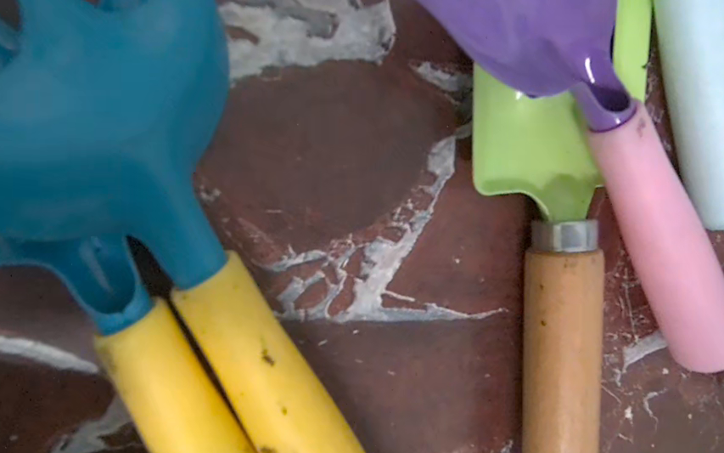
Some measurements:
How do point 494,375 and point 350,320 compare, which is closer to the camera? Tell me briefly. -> Point 350,320 sits closer.
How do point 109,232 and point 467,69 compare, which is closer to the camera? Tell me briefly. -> Point 109,232 sits closer.
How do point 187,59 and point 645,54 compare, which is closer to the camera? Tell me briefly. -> Point 187,59 sits closer.
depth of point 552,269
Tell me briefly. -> I'd say 17.2 cm.
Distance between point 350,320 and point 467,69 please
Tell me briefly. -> Close to 7.6 cm.
